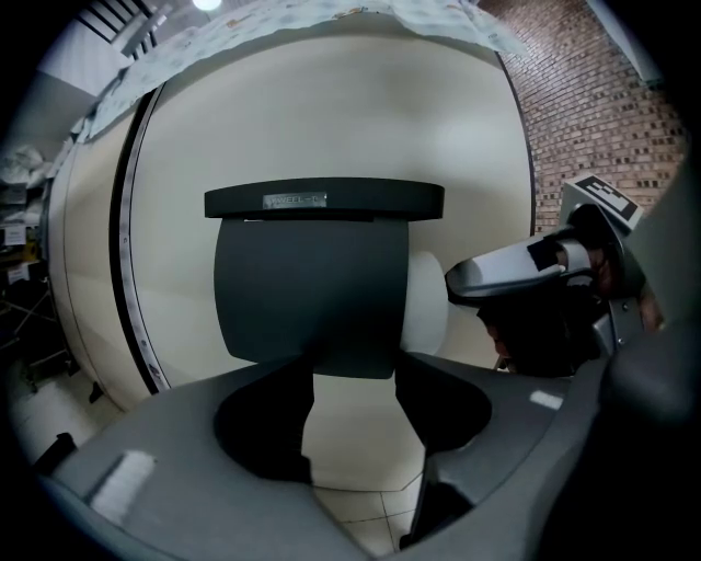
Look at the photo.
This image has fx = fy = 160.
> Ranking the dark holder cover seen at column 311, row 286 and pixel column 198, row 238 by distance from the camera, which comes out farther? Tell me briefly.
Pixel column 198, row 238 is deeper.
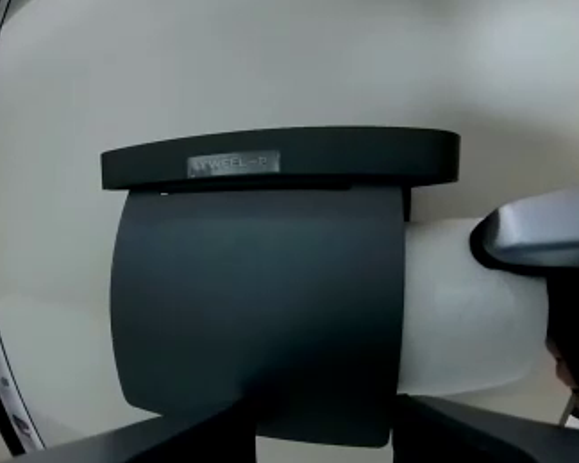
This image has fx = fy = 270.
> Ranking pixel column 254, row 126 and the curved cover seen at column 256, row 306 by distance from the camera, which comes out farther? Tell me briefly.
Pixel column 254, row 126 is deeper.
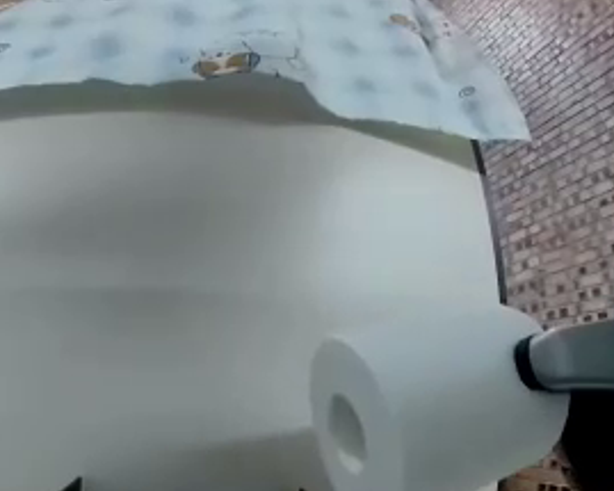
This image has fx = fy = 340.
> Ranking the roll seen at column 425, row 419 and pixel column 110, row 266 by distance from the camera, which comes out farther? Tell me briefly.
Pixel column 110, row 266 is deeper.
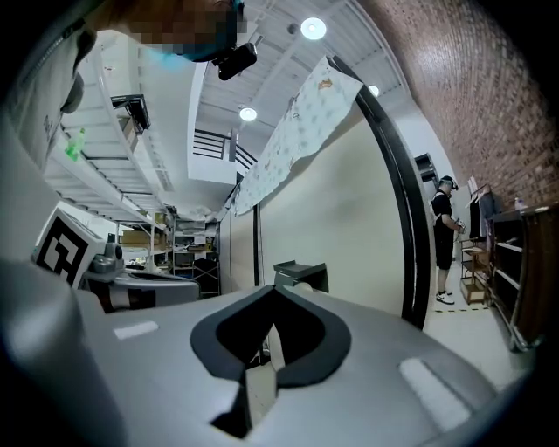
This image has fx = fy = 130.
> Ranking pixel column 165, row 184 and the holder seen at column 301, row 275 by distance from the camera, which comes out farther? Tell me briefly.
Pixel column 165, row 184 is deeper.
